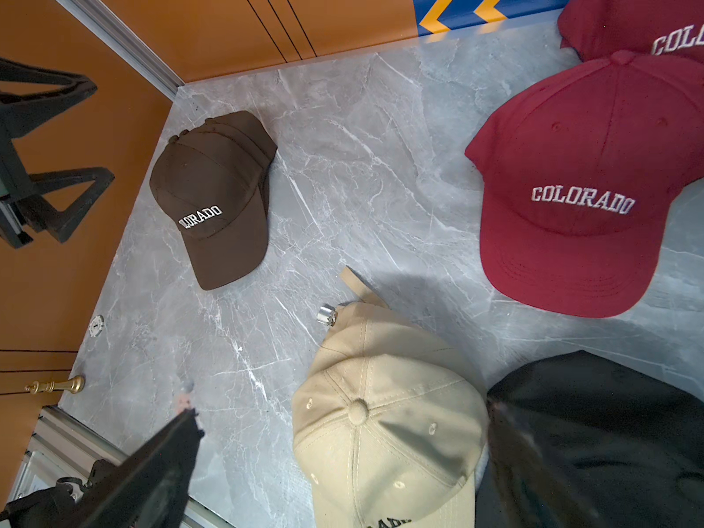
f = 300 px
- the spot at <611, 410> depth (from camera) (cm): 22
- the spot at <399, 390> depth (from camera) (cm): 24
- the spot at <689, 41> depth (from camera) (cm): 28
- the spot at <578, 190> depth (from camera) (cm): 27
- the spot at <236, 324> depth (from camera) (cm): 47
